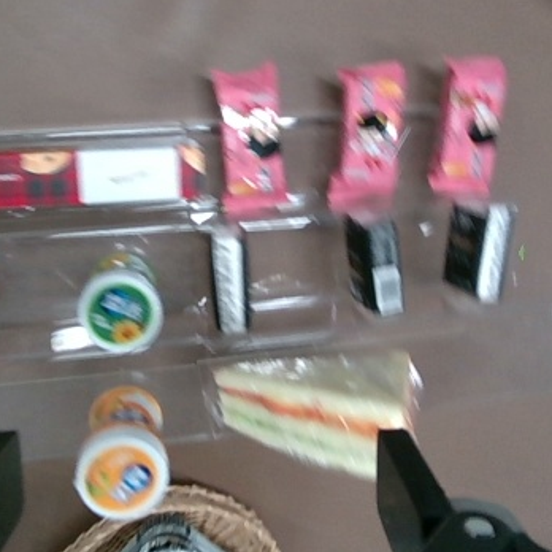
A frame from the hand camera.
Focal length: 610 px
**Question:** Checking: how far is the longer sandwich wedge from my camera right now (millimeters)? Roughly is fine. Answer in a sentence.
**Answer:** The estimated depth of the longer sandwich wedge from the camera is 401 mm.

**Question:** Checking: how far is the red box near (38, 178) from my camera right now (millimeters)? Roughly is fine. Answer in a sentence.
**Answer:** The estimated depth of the red box from the camera is 454 mm.

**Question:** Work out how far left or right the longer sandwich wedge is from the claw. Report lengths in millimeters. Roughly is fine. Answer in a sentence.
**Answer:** The lateral move that lines the hand up with the longer sandwich wedge is 56 mm right.

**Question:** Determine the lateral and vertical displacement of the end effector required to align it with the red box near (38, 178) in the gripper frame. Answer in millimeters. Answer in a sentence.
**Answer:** Aligning the claw with the red box near (38, 178) in the gripper's own frame takes 144 mm left and 50 mm up.

